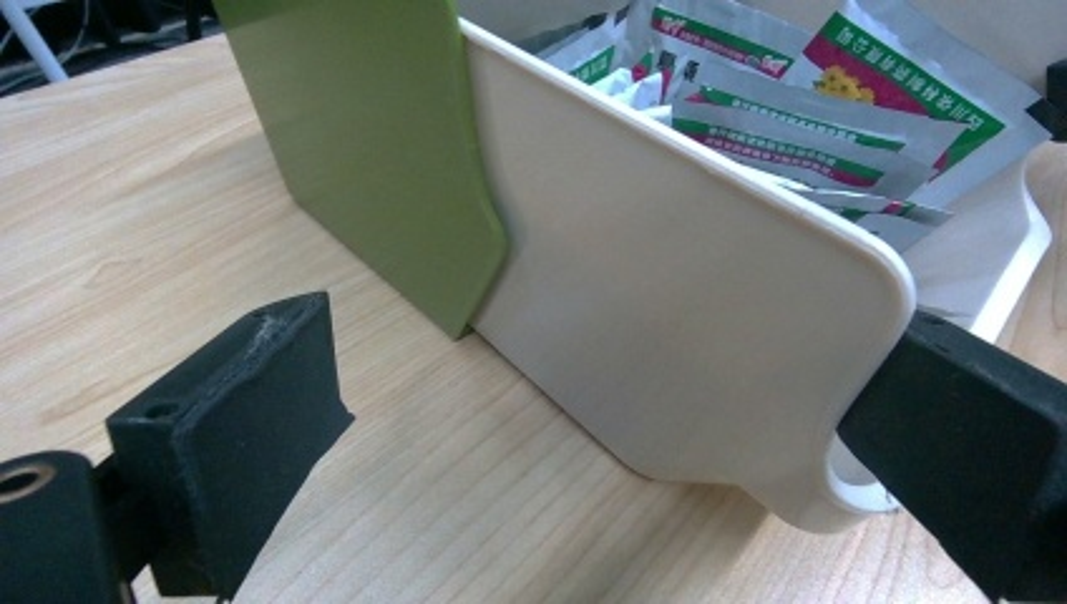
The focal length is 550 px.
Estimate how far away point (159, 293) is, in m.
0.215
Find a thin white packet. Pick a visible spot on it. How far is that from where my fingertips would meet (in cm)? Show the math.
Where the fingertips would meet: at (580, 338), depth ≈ 11.4 cm
Thin white packet: at (814, 152), depth ≈ 16.3 cm
Ahead = object depth - fingertip depth = 16.3 - 11.4 = 4.9 cm
Right of the fingertips ≈ 7.5 cm
Down from the fingertips ≈ -5.3 cm
Straight-line distance = √(ahead² + right² + down²) = √(4.9² + 7.5² + (-5.3)²) = 10.4 cm
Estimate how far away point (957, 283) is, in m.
0.156
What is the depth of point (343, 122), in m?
0.164
